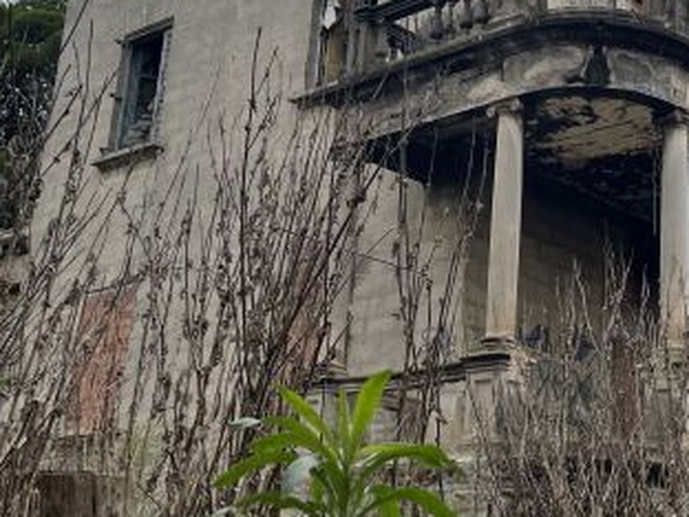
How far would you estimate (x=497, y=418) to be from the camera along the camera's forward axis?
7088 millimetres

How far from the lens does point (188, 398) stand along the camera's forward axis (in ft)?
16.4

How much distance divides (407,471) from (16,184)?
1873 mm

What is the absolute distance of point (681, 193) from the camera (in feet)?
41.2

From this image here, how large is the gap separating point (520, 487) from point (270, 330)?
2.73 meters

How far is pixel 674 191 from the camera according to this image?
41.3 ft

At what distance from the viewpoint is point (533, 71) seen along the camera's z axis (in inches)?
501

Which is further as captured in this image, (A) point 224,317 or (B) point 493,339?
(B) point 493,339

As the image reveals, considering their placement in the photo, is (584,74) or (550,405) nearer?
(550,405)

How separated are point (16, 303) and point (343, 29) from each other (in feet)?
41.1

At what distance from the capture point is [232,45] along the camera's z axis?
1872 centimetres

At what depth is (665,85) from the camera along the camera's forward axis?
1270 centimetres

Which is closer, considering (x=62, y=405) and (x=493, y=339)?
(x=62, y=405)

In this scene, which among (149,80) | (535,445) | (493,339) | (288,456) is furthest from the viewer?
(149,80)

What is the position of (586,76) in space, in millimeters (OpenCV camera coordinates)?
(2211, -1675, 12530)

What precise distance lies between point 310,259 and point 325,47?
1273 centimetres

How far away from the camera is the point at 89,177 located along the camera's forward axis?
20.0 m

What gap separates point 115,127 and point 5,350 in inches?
632

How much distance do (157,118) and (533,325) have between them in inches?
269

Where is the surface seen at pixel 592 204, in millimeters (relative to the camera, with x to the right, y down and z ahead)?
(2886, -627, 15943)

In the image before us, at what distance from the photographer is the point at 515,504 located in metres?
7.00

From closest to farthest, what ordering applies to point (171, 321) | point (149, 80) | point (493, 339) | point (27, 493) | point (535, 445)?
point (27, 493) < point (535, 445) < point (493, 339) < point (171, 321) < point (149, 80)

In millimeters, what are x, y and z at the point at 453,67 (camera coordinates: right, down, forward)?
(1052, -1850, 13352)
